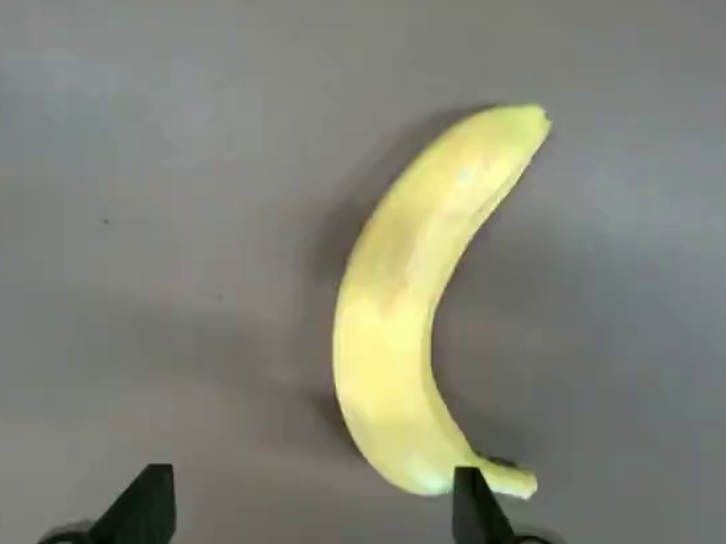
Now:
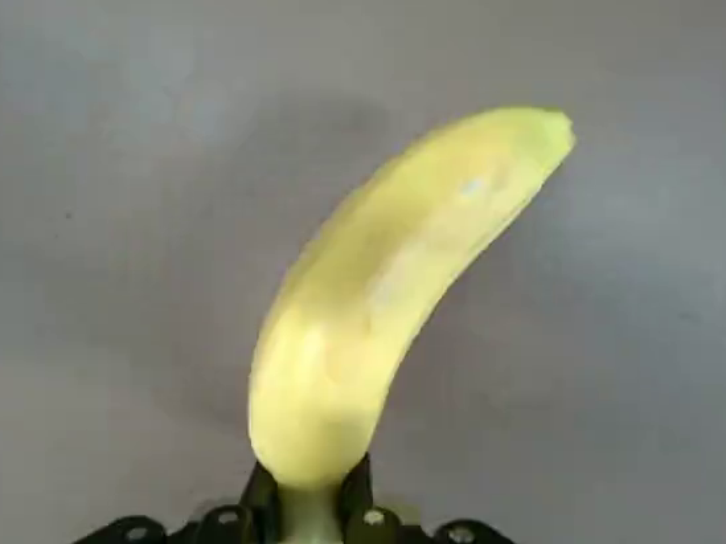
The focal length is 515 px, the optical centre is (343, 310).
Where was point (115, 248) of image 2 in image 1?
[165, 268]
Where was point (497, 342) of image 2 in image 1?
[616, 335]
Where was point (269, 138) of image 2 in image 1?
[336, 122]
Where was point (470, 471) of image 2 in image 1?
[591, 490]
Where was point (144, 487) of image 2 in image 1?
[216, 542]
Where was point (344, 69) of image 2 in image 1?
[419, 32]
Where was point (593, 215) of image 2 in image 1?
[721, 175]
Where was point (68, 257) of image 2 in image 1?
[111, 284]
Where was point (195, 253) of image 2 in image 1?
[258, 265]
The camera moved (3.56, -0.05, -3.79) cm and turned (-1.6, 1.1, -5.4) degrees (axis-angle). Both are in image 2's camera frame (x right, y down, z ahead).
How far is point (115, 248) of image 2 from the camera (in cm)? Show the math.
In image 1: (165, 268)
Lens distortion: small
With the camera's turn undone = (165, 268) rotated by (1.6, -1.1, 5.4) degrees = (159, 236)
Parallax in x = 159 - 115 = 44 px
Pixels from centre = 159 - 343 = -184 px
Depth = (focal length * move right - pixels from centre * move ahead) / parallax = (515 * 3.56 - (-184) * (-3.79)) / 44 = (1833.4 - 697.36) / 44 = 1136.04 / 44 = 25.8 cm
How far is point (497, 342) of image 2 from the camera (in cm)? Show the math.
In image 1: (616, 335)
Lens distortion: small
With the camera's turn undone = (616, 335) rotated by (1.6, -1.1, 5.4) degrees = (600, 345)
Parallax in x = 600 - 497 = 103 px
Pixels from centre = 600 - 343 = 257 px
Depth = (focal length * move right - pixels from centre * move ahead) / parallax = (515 * 3.56 - 257 * (-3.79)) / 103 = (1833.4 - (-974.03)) / 103 = 2807.43 / 103 = 27.3 cm
